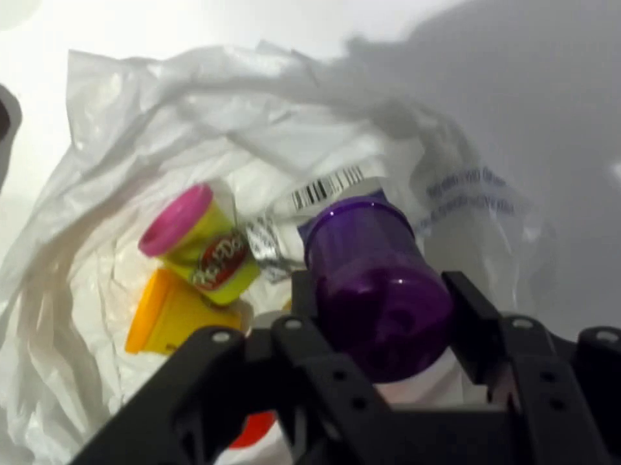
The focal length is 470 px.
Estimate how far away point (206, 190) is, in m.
0.26
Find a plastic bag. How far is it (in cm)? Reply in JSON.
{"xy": [240, 97], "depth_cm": 21.9}
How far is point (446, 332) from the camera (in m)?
0.15
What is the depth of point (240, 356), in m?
0.12
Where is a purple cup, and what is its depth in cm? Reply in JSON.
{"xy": [371, 304], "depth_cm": 14.7}
